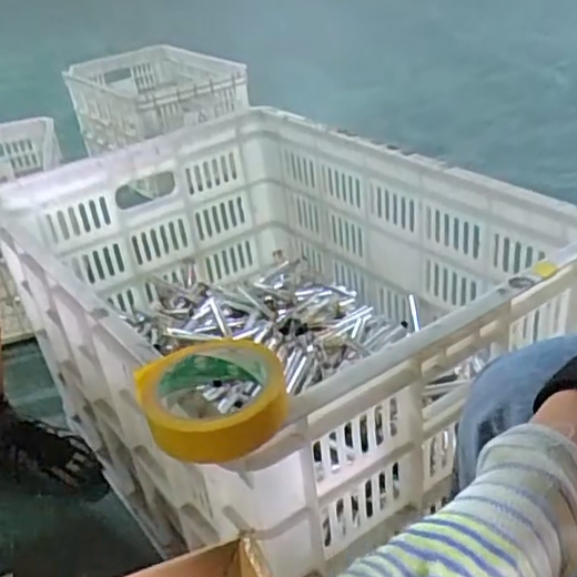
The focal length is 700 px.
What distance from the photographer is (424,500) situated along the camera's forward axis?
68.1 cm

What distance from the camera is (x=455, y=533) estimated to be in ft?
0.820

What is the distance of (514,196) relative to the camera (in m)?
0.787

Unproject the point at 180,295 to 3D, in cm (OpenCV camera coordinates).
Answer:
(-16.5, 1.1, 108.7)

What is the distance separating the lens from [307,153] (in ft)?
3.563

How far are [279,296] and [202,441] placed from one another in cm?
62.8

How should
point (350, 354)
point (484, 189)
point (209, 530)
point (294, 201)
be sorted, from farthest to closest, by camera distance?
point (294, 201)
point (350, 354)
point (484, 189)
point (209, 530)

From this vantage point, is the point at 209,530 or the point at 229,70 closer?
the point at 209,530

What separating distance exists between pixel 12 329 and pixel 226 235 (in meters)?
0.481

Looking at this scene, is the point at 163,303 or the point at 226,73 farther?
the point at 226,73

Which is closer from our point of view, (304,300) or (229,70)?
(304,300)

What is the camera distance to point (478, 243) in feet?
2.778

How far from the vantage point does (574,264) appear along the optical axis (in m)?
0.661

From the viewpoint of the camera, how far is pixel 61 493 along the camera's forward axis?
0.987 meters

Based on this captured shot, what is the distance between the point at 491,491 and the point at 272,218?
3.148 ft

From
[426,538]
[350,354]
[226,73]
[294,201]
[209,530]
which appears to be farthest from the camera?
[226,73]

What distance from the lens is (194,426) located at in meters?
0.464

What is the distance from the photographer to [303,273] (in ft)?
3.757

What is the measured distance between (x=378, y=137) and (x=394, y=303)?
1104 mm

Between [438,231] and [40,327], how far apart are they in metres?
0.546

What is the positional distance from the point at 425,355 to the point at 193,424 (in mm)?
209

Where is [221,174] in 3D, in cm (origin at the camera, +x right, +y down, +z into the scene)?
(-10.7, -18.2, 113.9)

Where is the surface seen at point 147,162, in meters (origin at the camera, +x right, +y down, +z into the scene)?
(-0.207, -0.185, 1.050)
